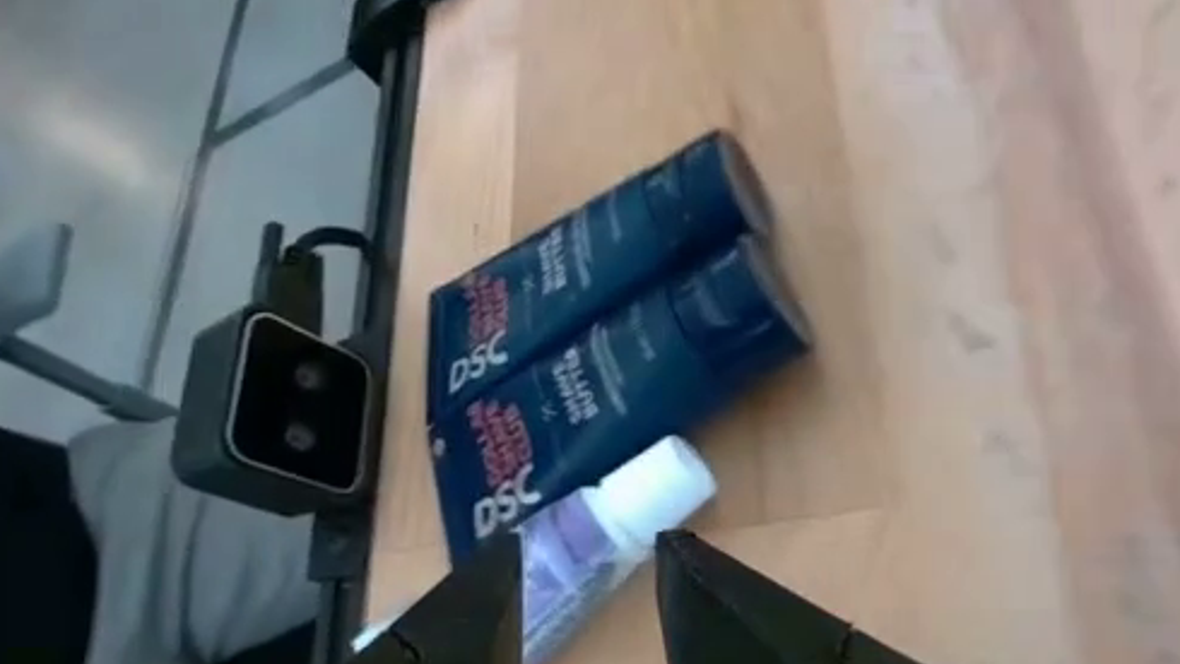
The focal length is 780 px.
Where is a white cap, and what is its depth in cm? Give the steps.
Position in the image: (656, 489)
Endpoints: (604, 529), (701, 461)
Span in pixels = √((701 - 604)² + (529 - 461)²) = 118 px
Real span ≈ 2.4 cm
Depth = focal length · real span / span in pixels = 780 · 2.4 / 118 = 15.9 cm
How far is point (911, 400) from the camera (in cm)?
15.3
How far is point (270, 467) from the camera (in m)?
0.20
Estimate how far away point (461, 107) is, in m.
0.27
